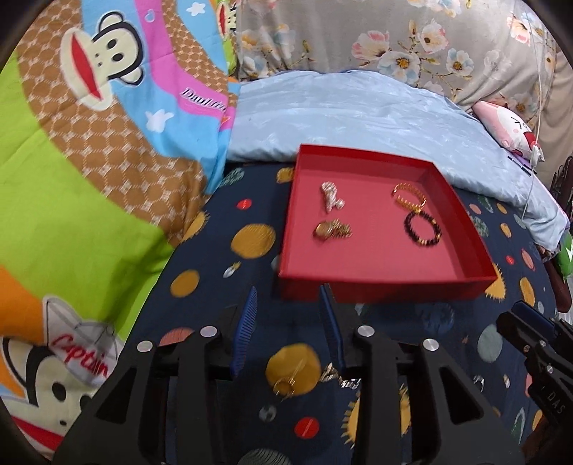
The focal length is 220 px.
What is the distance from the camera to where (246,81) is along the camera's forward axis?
2.966ft

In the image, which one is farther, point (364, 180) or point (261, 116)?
point (261, 116)

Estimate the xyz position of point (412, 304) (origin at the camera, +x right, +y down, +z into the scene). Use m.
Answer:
(0.128, 0.073, 0.191)

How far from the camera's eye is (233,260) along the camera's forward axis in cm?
23.9

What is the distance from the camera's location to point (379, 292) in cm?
17.6

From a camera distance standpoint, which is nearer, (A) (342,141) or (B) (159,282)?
(B) (159,282)

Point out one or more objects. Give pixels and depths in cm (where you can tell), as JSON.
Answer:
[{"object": "light blue duvet", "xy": [358, 114], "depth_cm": 48.3}, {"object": "gold bracelet", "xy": [410, 196]}, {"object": "colourful monkey-print quilt", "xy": [89, 178]}, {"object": "red tray", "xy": [387, 286], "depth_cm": 16.8}, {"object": "dark bead bracelet", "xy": [423, 229]}, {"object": "gold earring", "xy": [284, 386], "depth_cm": 15.0}]

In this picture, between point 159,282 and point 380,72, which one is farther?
point 380,72

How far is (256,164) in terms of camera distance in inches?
14.67

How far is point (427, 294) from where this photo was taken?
175mm

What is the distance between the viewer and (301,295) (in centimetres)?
19.4

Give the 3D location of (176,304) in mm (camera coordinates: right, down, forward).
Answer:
(-114, 75, 200)

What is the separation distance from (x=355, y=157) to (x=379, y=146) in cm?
8.5

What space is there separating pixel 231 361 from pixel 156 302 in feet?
0.60

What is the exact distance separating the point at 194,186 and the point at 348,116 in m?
0.40

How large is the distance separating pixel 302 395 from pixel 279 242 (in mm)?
167

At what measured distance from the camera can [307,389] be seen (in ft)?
0.49

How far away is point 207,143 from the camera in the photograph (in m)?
0.33
